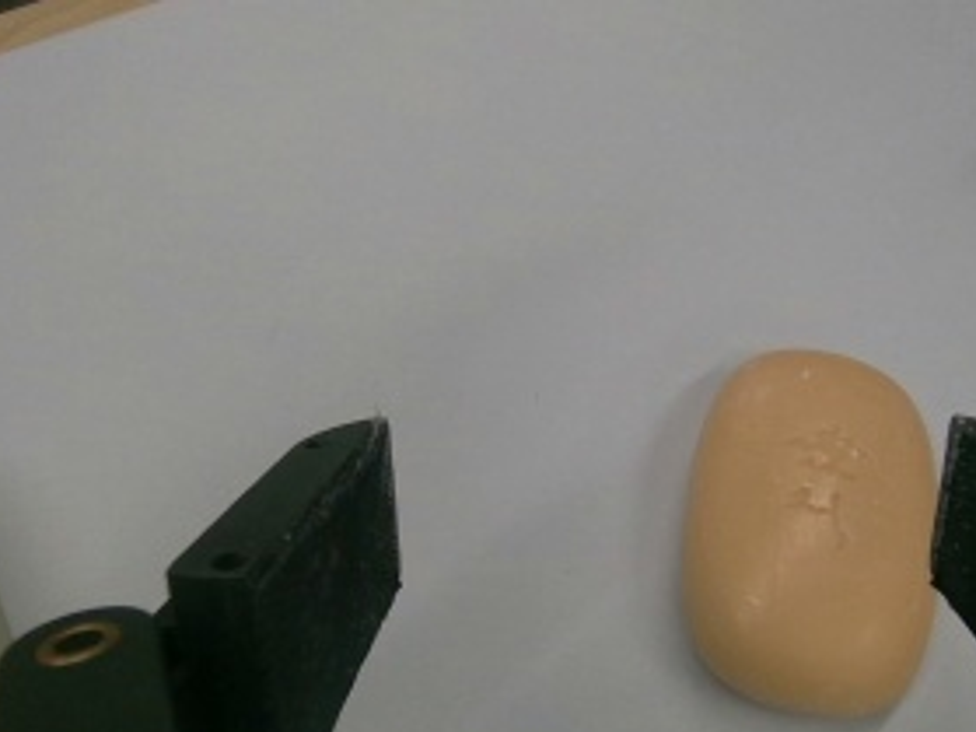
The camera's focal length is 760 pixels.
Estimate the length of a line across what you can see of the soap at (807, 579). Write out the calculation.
Physical size ≈ 8.7 cm
Endpoints: (803, 712), (815, 351)
Size in pixels = sqrt((815 - 803)^2 + (712 - 351)^2) = 361 px
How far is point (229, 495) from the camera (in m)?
0.193
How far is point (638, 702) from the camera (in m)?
0.167
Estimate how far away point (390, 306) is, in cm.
22.8
